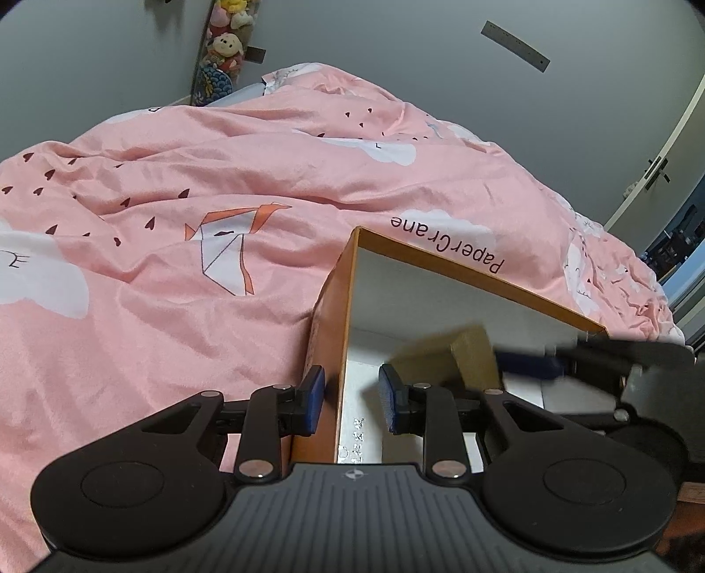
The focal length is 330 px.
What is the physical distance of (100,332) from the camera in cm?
18.3

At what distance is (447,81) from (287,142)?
1.653 m

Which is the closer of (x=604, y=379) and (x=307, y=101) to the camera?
(x=604, y=379)

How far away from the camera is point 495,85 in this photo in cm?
148.4

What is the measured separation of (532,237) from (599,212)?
6.674ft

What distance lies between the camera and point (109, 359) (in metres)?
0.172

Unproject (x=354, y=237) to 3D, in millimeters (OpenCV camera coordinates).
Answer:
(1, -37, 210)

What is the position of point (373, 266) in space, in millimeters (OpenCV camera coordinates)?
(15, -20, 244)

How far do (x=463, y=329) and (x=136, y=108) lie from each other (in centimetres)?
175.1

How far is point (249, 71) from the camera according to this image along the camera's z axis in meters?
1.608

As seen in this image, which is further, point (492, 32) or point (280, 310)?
point (492, 32)

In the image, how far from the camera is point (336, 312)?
7.47 inches

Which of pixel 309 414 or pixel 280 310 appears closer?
pixel 309 414

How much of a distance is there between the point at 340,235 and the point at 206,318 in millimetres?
168

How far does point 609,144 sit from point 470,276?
2.199 meters

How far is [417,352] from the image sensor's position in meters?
0.204

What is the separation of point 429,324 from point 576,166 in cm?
212.8

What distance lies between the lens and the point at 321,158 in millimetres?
394

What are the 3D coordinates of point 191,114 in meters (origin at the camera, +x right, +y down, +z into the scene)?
(-0.224, -0.248, 0.366)

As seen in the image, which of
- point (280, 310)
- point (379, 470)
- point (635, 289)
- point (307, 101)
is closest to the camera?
point (379, 470)

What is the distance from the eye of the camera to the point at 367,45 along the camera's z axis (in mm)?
1447

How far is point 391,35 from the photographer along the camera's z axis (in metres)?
1.388

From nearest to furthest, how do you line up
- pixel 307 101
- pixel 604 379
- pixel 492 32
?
pixel 604 379 → pixel 307 101 → pixel 492 32
